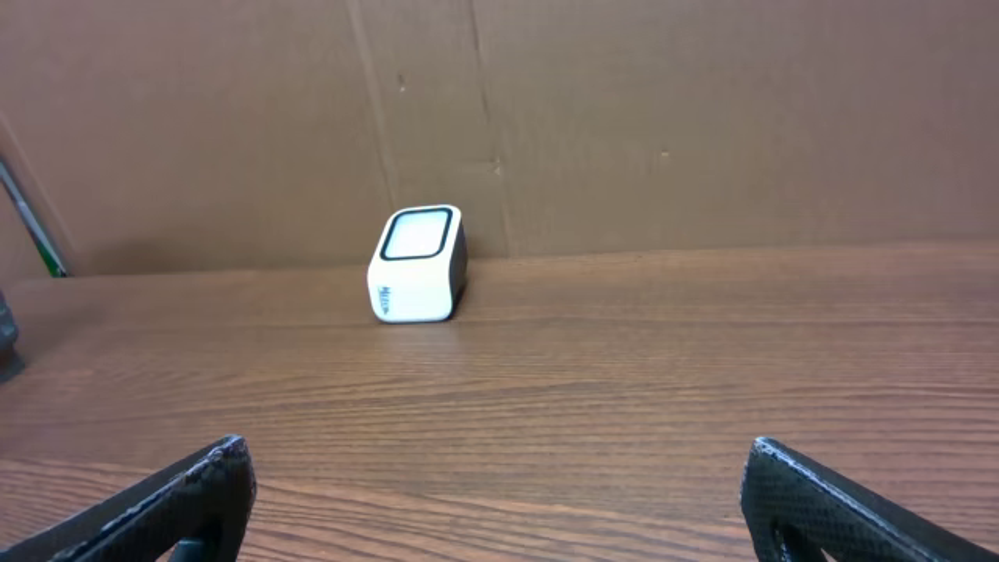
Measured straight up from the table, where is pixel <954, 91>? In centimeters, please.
About 15.0cm

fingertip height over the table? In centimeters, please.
About 18.5cm

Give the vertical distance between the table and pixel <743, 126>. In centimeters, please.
About 13.7cm

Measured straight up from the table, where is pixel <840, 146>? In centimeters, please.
About 10.8cm

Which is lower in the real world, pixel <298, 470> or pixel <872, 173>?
Pixel <298, 470>

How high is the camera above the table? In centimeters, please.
About 25.7cm

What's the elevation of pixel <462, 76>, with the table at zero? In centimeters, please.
About 22.5cm

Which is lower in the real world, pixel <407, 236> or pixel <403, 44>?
Pixel <407, 236>

